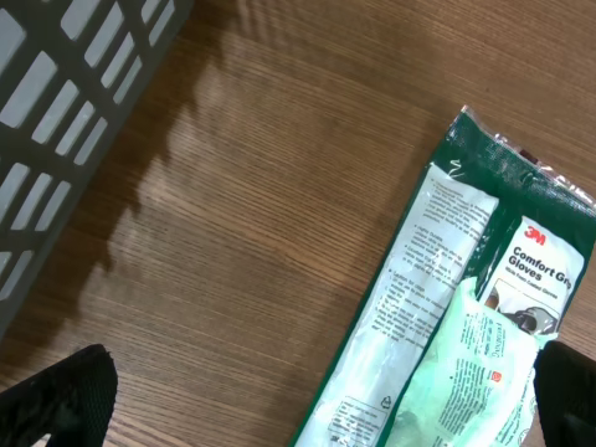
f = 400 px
<question>If the two objects were actually the same size, which would look bigger in the image, the grid @ [42, 66] or the packet @ [487, 194]?
A: the grid
B: the packet</question>
<answer>A: the grid</answer>
<question>If the packet @ [487, 194] is to end up where the grid @ [42, 66] is now, must it go right or left in the camera view?
A: right
B: left</question>
<answer>B: left</answer>
<question>Sweeping a sheet leftward across the whole view, which ends up covered first: the packet @ [487, 194] or the grid @ [42, 66]?
A: the grid
B: the packet</question>
<answer>B: the packet</answer>
